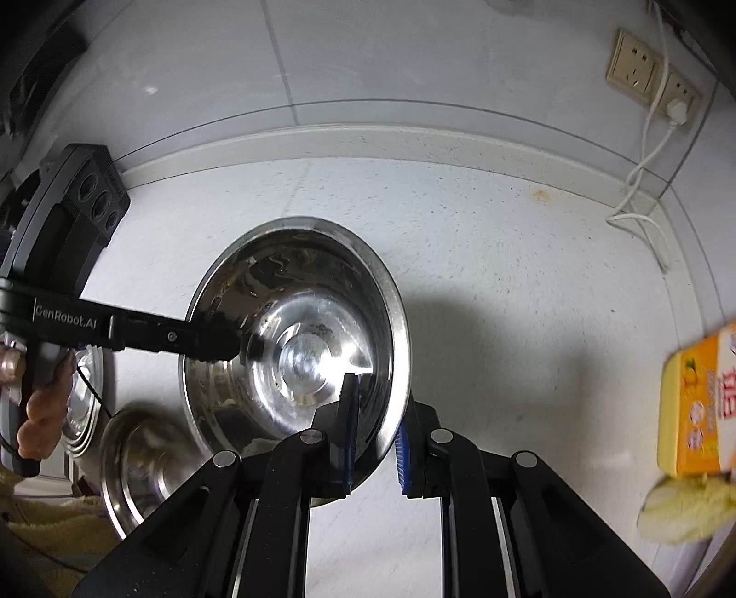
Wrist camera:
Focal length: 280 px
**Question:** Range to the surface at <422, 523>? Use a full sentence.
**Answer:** The camera sees the surface at <422, 523> at a depth of 159 millimetres.

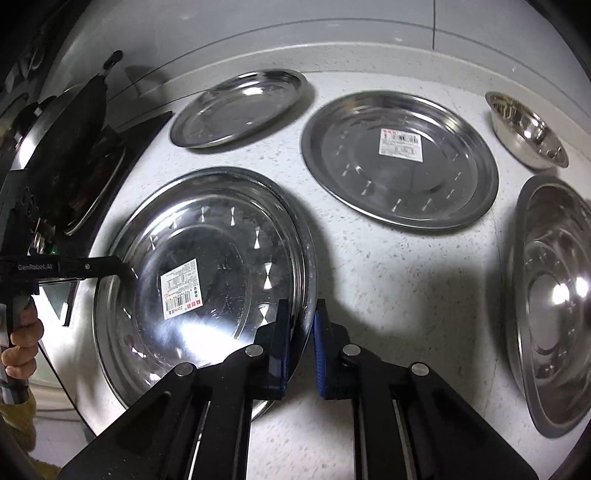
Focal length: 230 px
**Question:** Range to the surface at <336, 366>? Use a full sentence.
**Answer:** The camera sees the surface at <336, 366> at a depth of 71 millimetres.

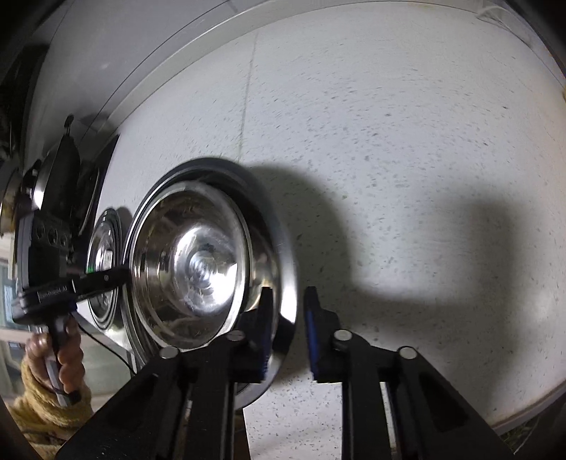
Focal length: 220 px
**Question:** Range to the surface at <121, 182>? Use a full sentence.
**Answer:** The camera sees the surface at <121, 182> at a depth of 287 millimetres.

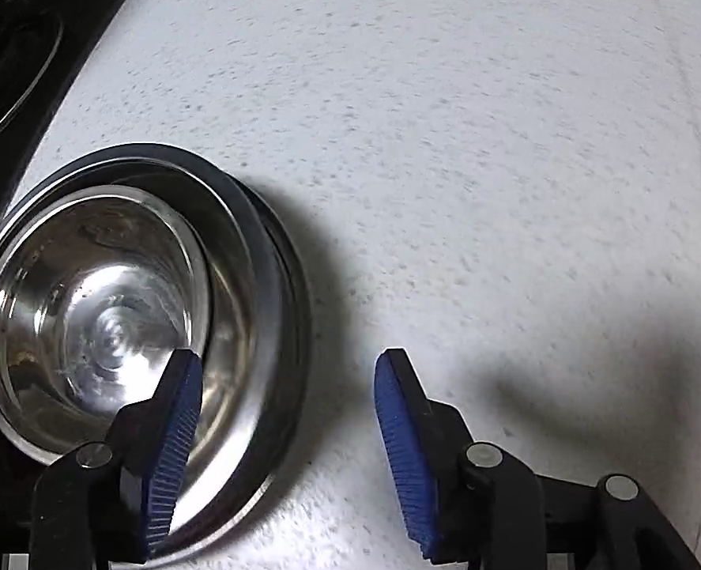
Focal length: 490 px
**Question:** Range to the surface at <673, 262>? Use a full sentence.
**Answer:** The camera sees the surface at <673, 262> at a depth of 169 millimetres.

